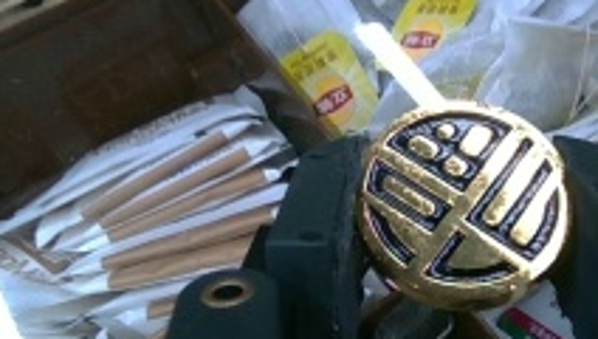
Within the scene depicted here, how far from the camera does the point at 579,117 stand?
152 mm

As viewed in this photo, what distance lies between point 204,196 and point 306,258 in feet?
0.324

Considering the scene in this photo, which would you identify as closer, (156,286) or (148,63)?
(156,286)

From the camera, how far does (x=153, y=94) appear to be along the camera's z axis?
22.0 centimetres

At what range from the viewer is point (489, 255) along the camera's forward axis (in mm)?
82

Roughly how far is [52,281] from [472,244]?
0.374 feet

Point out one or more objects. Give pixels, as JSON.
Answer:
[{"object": "round gold knob", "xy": [461, 207]}]

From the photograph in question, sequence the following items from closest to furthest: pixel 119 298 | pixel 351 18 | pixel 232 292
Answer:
pixel 232 292
pixel 119 298
pixel 351 18

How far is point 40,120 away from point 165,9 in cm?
5.1

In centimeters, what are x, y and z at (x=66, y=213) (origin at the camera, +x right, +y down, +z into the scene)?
(-6.1, 1.1, 17.7)

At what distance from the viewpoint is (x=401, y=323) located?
129 mm

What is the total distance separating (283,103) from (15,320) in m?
0.085

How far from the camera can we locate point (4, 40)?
0.612 ft

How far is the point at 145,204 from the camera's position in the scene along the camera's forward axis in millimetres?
172

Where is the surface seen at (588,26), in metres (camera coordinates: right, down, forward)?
(0.086, -0.043, 0.170)

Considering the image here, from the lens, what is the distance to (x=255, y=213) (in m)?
0.157

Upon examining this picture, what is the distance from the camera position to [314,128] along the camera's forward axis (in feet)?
0.550

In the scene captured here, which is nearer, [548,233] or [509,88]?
[548,233]
